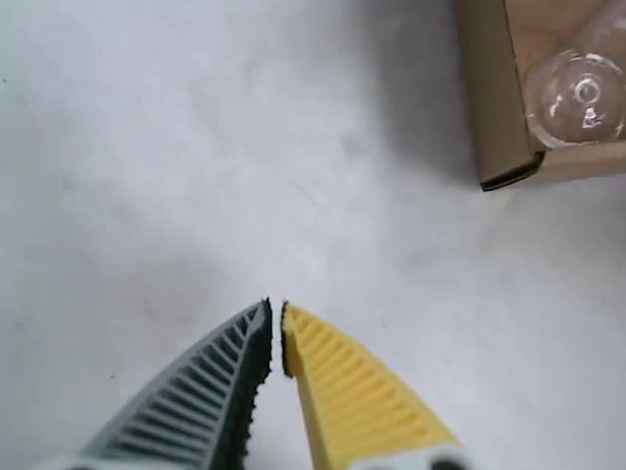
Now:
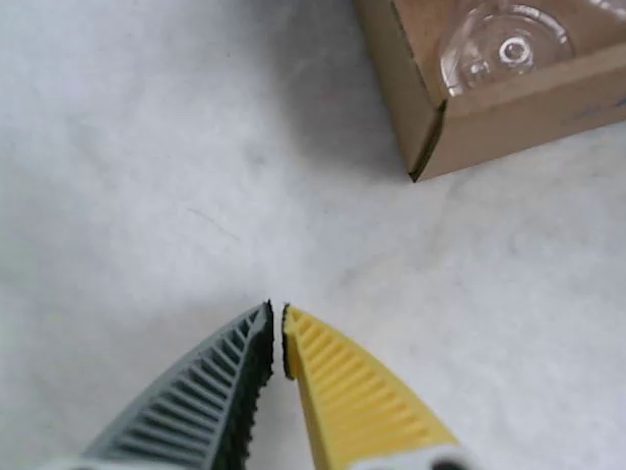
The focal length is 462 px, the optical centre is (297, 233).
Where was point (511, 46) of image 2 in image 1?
[586, 88]
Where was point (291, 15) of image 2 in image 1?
[401, 26]
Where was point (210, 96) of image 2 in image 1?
[320, 90]
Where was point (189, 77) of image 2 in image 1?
[303, 70]
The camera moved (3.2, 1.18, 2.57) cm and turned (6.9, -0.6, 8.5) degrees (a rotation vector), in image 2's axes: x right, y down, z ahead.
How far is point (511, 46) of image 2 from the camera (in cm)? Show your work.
Match in image 1: (586, 88)
Lens distortion: small
With the camera's turn undone = (586, 88) rotated by (-6.9, 0.6, -8.5) degrees = (563, 107)
Disparity in y = 107 − 46 = 61 px
Pixels from centre = 107 − 233 = -126 px
Depth = (focal length × move down − pixels from centre × move ahead) / disparity = (462 × 1.18 − (-126) × 2.57) / 61 = (545.16 − (-323.82)) / 61 = 868.98 / 61 = 14.2 cm
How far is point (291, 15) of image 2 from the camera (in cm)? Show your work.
Match in image 1: (401, 26)
Lens distortion: small
With the camera's turn undone = (401, 26) rotated by (-6.9, 0.6, -8.5) degrees = (375, 77)
Disparity in x = 375 − 291 = 84 px
Pixels from centre = 375 − 297 = 78 px
Depth = (focal length × move right − pixels from centre × move ahead) / disparity = (462 × 3.2 − 78 × 2.57) / 84 = (1478.4 − 200.46) / 84 = 1277.94 / 84 = 15.2 cm
